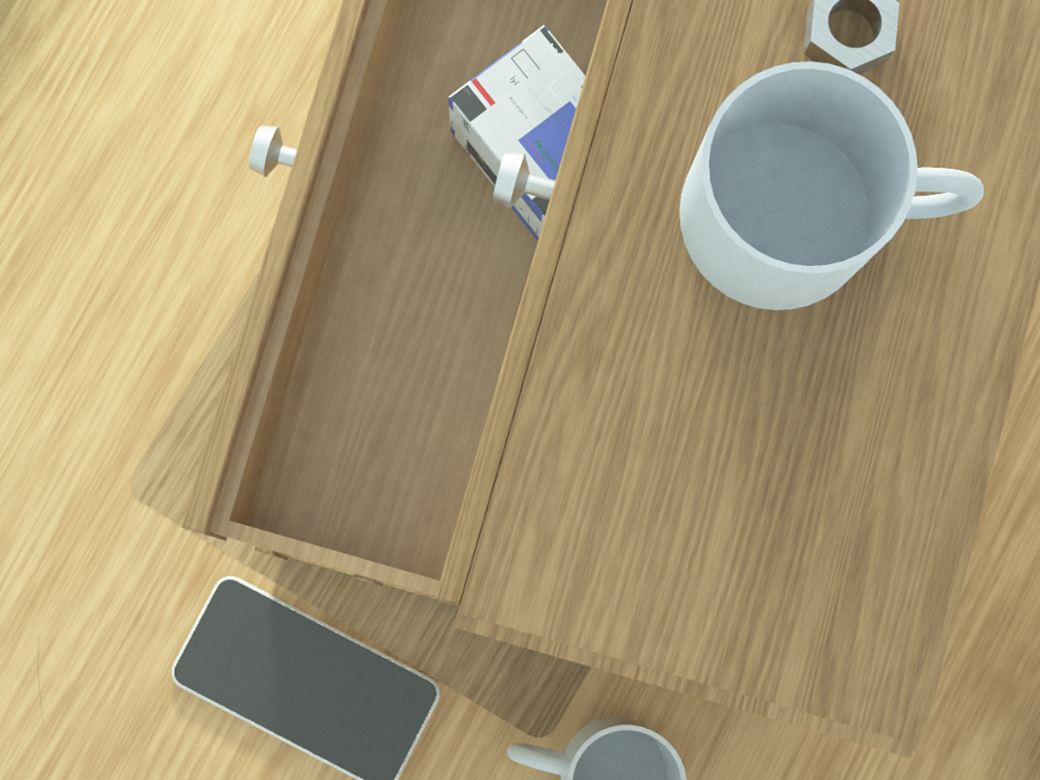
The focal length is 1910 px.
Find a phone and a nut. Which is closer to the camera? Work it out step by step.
Phone: at (305, 682), depth ~ 120.5 cm
Nut: at (843, 55), depth ~ 86.2 cm
Depths: 86.2 < 120.5
Answer: nut
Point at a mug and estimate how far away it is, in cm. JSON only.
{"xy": [607, 754], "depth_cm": 120.7}
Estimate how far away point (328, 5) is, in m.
1.269
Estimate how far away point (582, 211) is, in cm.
87.2
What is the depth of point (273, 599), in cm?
121.2
